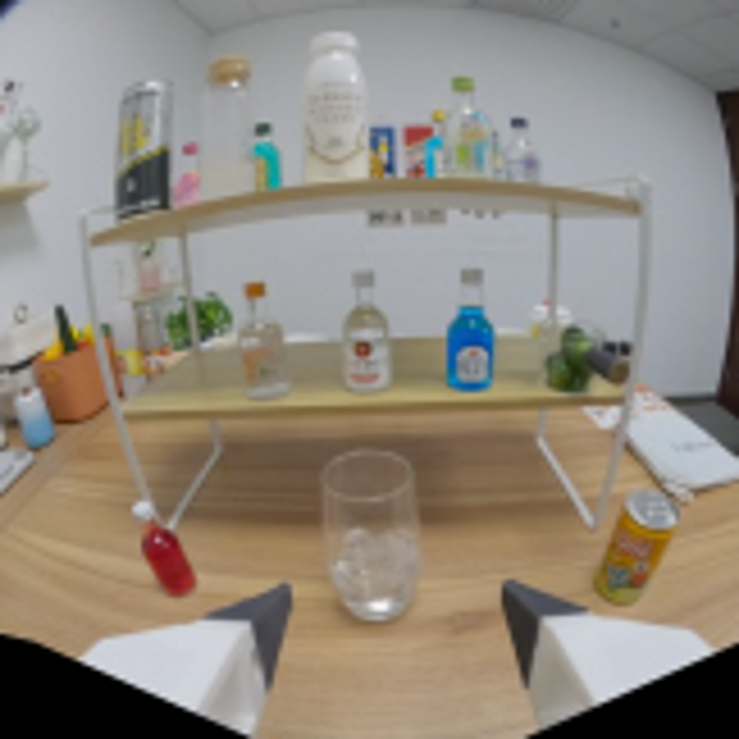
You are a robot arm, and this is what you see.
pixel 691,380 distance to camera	2.15 meters
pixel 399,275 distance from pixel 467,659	1.96 meters
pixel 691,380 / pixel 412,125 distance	2.48 meters
